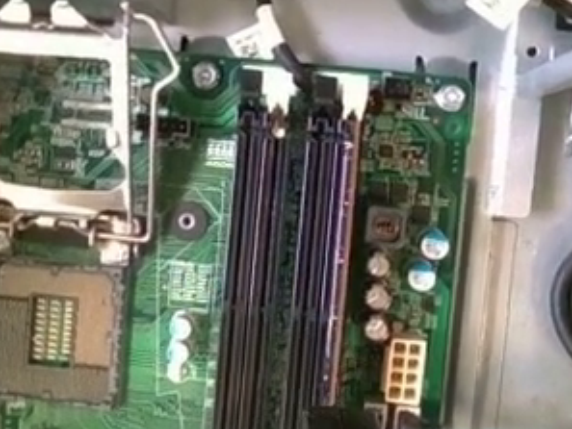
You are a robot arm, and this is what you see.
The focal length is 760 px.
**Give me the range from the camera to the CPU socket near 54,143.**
22.8 cm

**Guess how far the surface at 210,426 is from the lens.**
22.8 cm

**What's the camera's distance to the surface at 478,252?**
23.6 cm

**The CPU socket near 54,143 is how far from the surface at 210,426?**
9.6 cm

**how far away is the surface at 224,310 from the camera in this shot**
22.2 cm

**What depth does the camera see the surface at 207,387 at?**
23.1 cm

